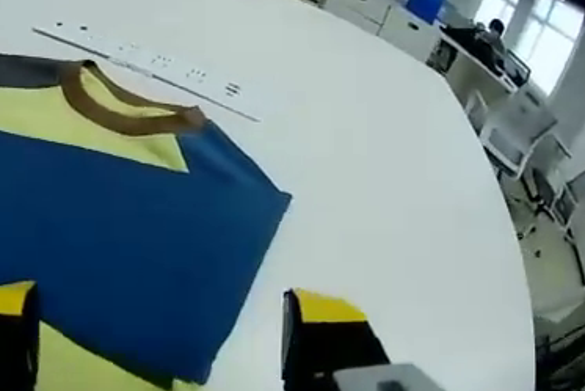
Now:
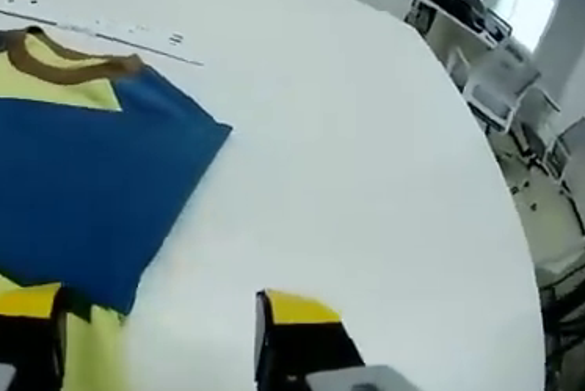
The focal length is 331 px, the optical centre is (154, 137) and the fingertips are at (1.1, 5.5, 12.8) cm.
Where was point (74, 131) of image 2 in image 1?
[138, 189]
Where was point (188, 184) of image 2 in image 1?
[256, 257]
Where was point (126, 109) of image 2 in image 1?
[192, 170]
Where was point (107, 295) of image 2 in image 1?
[186, 370]
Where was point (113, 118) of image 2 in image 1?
[180, 179]
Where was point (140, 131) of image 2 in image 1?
[206, 196]
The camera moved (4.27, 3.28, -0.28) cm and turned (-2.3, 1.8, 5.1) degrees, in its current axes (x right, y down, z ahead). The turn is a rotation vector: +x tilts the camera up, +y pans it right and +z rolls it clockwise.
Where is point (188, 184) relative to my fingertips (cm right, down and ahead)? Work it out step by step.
In image 1: (256, 257)
Lens distortion: too large to triangulate
Depth ~ 19.8 cm
Right of the camera = (x - centre x) * depth / focal length = (188 - 154) * 19.8 / 331 = 2.0 cm
Down from the camera = (y - centre y) * depth / focal length = (184 - 137) * 19.8 / 331 = 2.8 cm
Offset = (right, down, depth) - fingertips = (2.0, 2.8, 19.8) - (1.1, 5.5, 12.8) = (0.9, -2.7, 7.0) cm
Would the fingertips close on that exact spot? no
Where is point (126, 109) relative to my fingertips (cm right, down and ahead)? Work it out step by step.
In image 1: (192, 170)
Lens distortion: small
Corrected for the turn = (192, 170) rotated by (2.3, -1.8, -5.1) degrees = (184, 154)
Shift in x = 184 - 126 = 58 px
Pixels from centre = 184 - 154 = 30 px
Depth = (focal length * move right - pixels from centre * move ahead) / shift = (331 * 4.27 - 30 * (-0.28)) / 58 = (1413.37 - (-8.4)) / 58 = 1421.77 / 58 = 24.5 cm
Right of the camera = (x - centre x) * depth / focal length = (126 - 154) * 24.5 / 331 = -2.1 cm
Down from the camera = (y - centre y) * depth / focal length = (109 - 137) * 24.5 / 331 = -2.1 cm
Offset = (right, down, depth) - fingertips = (-2.1, -2.1, 24.5) - (1.1, 5.5, 12.8) = (-3.2, -7.6, 11.7) cm
Would the fingertips close on that exact spot? no
